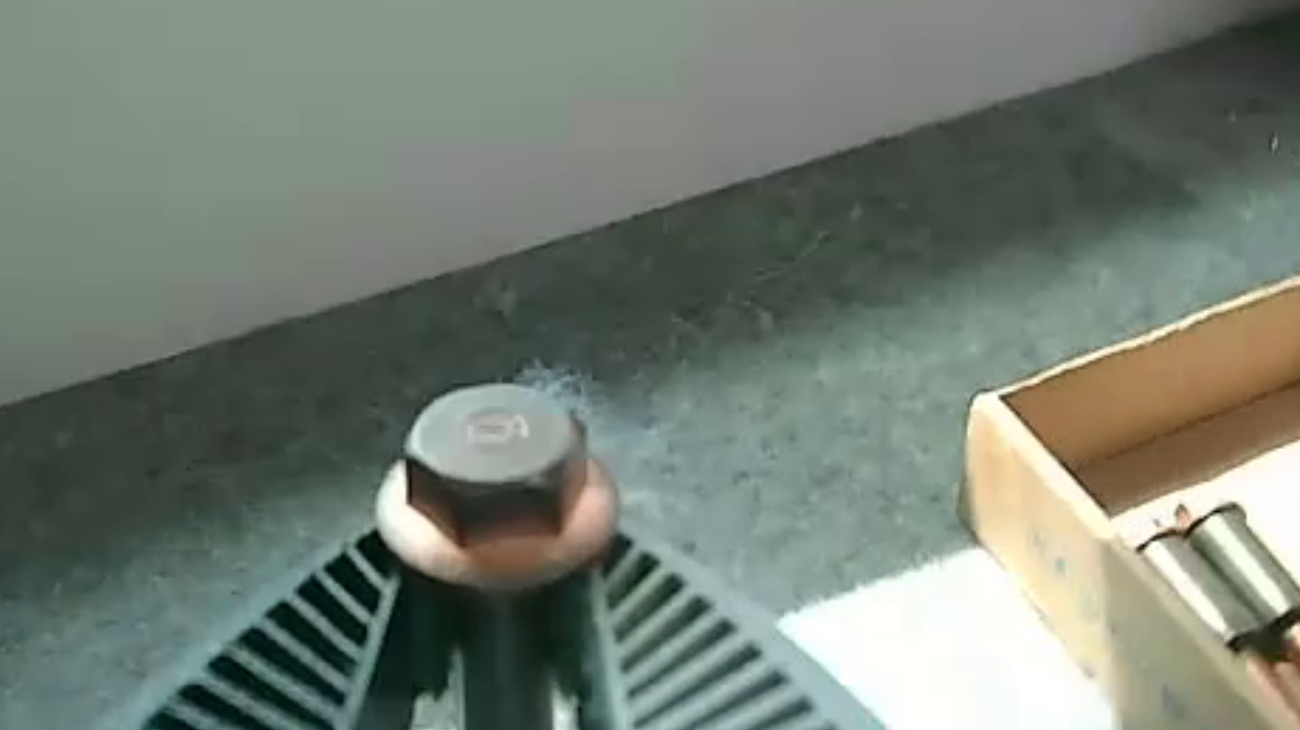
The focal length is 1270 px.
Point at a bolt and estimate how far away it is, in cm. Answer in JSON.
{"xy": [500, 489], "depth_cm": 11.3}
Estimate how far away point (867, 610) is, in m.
0.375
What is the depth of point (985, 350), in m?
0.450
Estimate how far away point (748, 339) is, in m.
0.471
